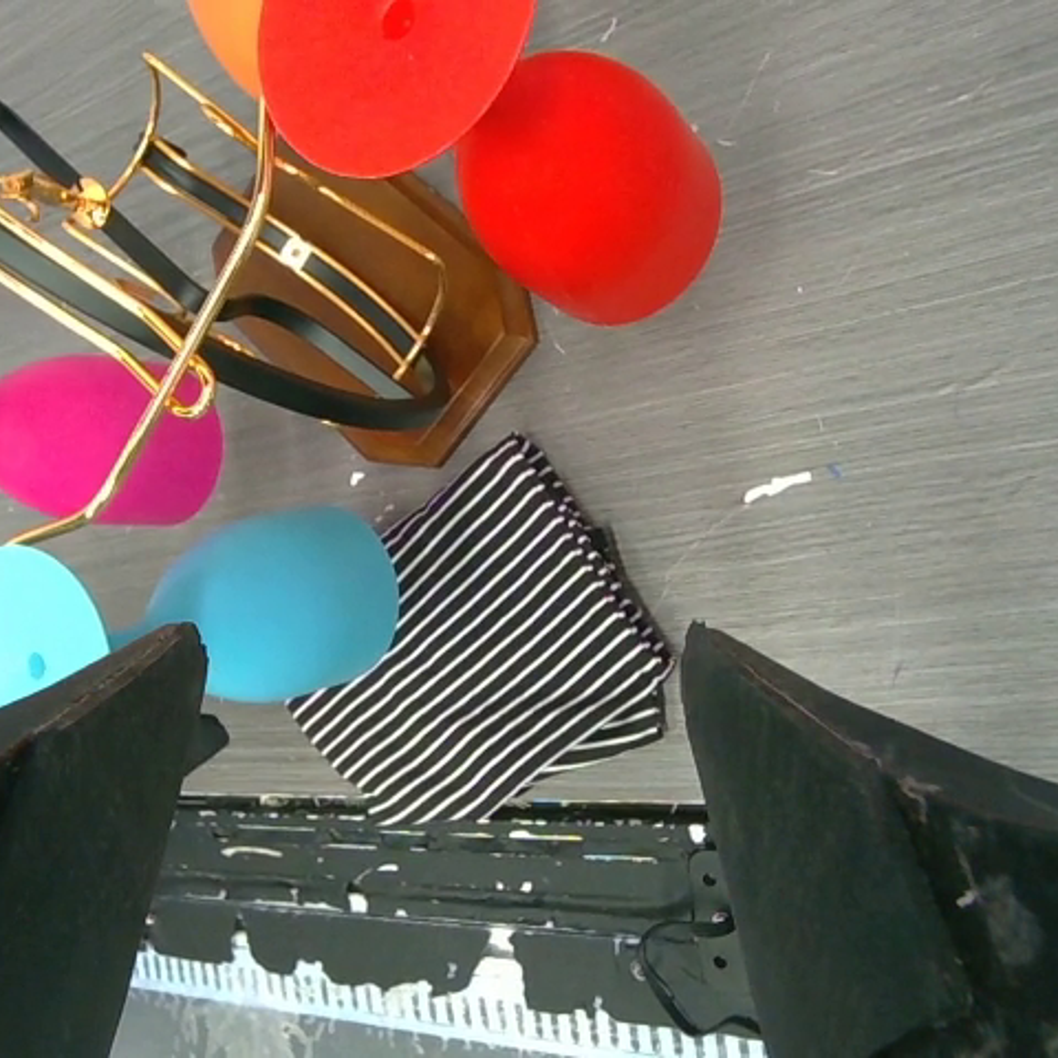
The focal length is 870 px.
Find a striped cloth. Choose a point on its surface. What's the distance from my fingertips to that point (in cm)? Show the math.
Where the fingertips would meet: at (438, 642), depth ≈ 14.9 cm
Striped cloth: at (523, 671), depth ≈ 45.7 cm
Ahead = object depth - fingertip depth = 45.7 - 14.9 = 30.8 cm
Right of the fingertips ≈ 4.0 cm
Down from the fingertips ≈ 5.2 cm
Distance = sqrt(ahead^2 + right^2 + down^2) = sqrt(30.8^2 + 4.0^2 + 5.2^2) = 31.5 cm
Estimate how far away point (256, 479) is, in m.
0.551
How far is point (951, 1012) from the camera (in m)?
0.072
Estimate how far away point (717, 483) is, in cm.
42.2
